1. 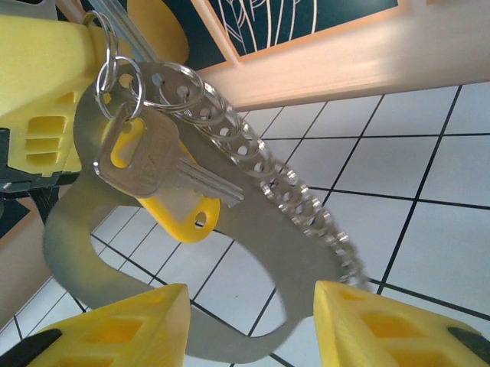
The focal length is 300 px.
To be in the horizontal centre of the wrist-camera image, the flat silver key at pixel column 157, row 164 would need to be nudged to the right.
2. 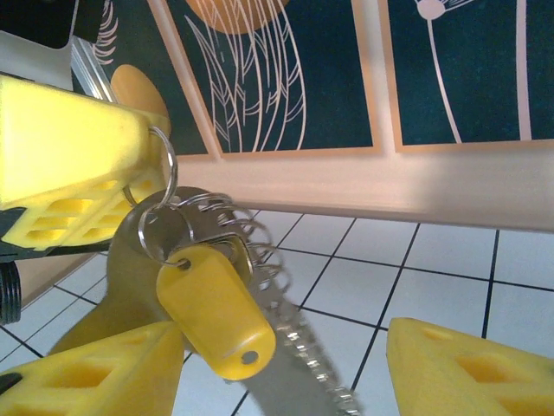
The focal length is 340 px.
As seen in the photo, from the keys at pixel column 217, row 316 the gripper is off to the right.
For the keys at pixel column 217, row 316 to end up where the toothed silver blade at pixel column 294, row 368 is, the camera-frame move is 22mm to the right, 23mm down and 19mm forward.
